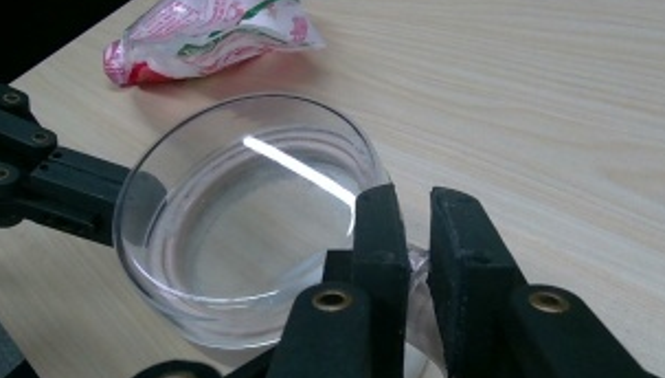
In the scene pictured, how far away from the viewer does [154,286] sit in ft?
0.41

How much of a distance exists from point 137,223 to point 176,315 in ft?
0.11

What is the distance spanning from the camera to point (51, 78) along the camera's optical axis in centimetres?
46.0

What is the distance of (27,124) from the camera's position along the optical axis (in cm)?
16.8

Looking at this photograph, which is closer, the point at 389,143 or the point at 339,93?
the point at 389,143

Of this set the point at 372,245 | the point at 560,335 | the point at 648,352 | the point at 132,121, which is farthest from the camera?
the point at 132,121

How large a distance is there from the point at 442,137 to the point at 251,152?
0.14 metres

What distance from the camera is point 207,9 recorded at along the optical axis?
35.4 cm

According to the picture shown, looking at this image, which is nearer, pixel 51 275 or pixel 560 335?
pixel 560 335

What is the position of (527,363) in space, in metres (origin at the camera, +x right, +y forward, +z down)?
(0.026, 0.060, 0.023)

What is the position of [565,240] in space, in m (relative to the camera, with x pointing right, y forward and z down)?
(0.108, 0.212, 0.024)

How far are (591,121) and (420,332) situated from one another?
20.9 centimetres

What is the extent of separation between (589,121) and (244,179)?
0.635 ft

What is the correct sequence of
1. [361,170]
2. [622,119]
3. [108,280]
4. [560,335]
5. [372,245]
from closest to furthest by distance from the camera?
[560,335] < [372,245] < [361,170] < [622,119] < [108,280]

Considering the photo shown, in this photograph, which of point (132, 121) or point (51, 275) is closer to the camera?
point (51, 275)

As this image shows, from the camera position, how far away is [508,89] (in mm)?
284

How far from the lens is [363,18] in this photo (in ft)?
1.24

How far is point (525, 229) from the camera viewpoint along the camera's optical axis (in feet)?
0.73

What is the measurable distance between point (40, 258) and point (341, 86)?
0.717 feet

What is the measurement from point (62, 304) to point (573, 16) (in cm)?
36.4

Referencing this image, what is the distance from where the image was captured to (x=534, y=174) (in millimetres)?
240

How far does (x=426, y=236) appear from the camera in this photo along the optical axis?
0.772 ft

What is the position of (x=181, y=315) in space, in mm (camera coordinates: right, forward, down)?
(-37, 121, 31)
